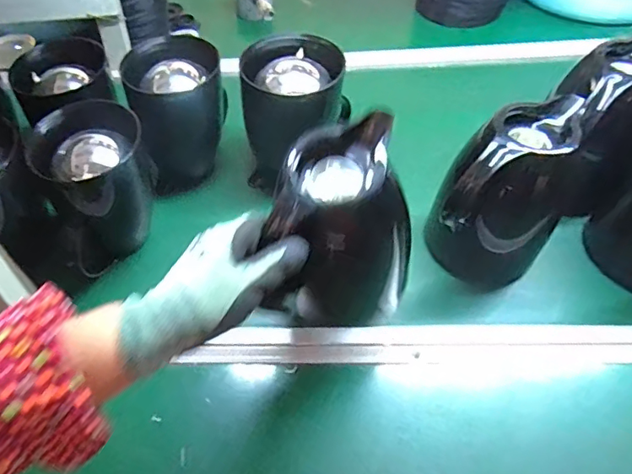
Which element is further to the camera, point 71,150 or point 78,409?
point 71,150

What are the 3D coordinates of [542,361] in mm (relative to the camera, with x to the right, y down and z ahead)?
(234, 131, 618)

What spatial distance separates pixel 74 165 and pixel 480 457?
52.1 centimetres

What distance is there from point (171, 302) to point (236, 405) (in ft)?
0.856

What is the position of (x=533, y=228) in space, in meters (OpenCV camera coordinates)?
(0.229, -0.012, 0.616)

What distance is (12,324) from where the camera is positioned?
301 millimetres

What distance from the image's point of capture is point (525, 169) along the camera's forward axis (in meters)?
0.569

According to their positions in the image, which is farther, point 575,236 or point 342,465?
point 575,236

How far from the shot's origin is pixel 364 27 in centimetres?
108.3

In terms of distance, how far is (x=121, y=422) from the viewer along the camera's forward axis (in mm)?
523

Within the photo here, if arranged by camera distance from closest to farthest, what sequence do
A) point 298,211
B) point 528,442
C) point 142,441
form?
point 298,211 < point 142,441 < point 528,442

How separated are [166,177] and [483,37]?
729mm

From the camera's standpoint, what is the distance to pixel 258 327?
1.983 feet

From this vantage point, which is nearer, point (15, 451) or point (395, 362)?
point (15, 451)

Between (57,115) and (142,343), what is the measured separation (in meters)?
0.357

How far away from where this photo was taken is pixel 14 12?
789mm

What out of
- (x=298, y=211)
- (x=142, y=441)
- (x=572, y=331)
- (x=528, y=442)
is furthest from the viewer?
(x=572, y=331)

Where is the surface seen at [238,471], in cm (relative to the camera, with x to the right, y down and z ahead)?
(-8.2, 23.3, 51.9)

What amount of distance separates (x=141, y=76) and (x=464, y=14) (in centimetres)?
71.1

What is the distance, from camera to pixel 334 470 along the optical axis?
0.529 metres

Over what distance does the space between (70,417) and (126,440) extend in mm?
236

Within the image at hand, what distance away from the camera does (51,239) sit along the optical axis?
61.9cm

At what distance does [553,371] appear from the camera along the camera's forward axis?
612mm
